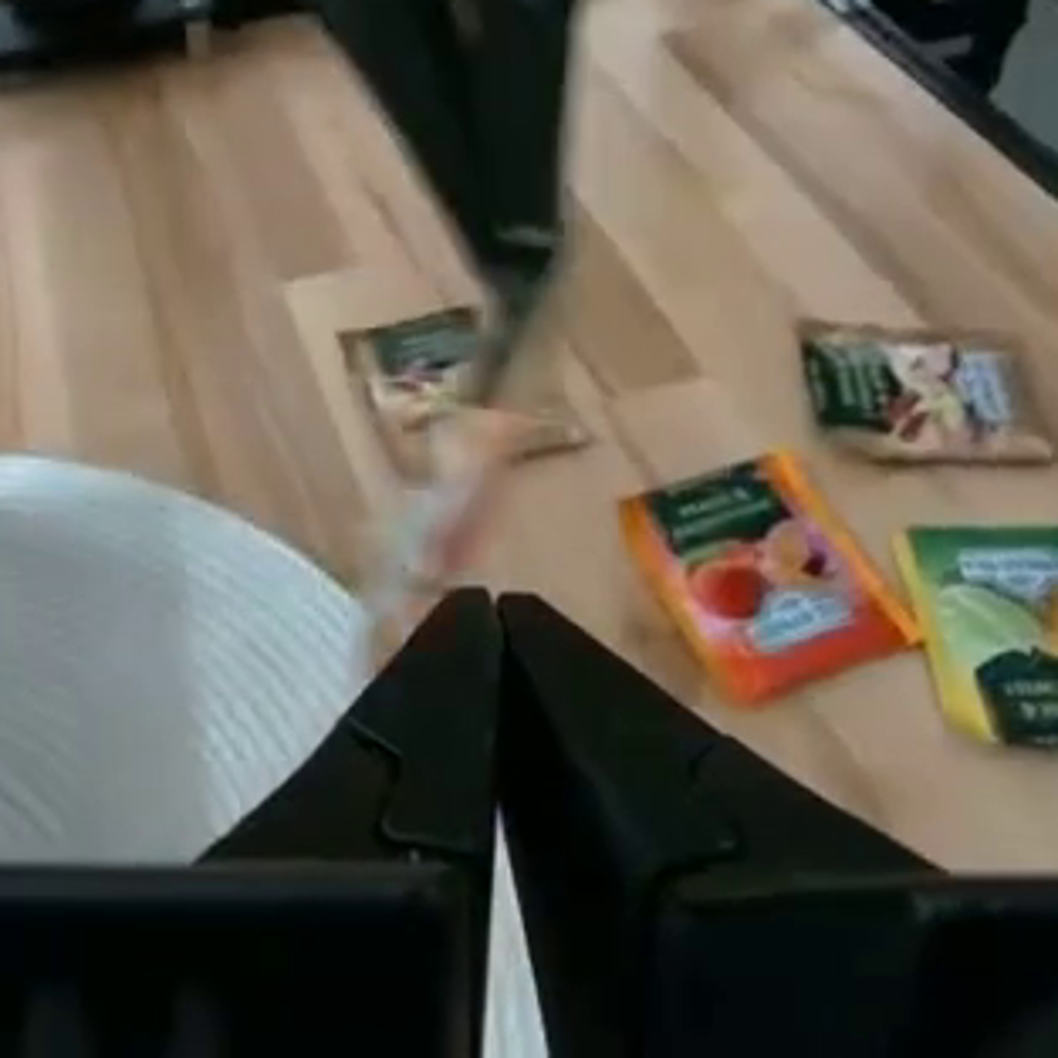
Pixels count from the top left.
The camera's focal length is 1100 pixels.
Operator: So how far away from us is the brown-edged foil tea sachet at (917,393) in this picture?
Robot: From the lens, the brown-edged foil tea sachet at (917,393) is about 37.9 cm away.
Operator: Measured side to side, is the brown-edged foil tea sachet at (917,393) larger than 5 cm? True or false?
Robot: true
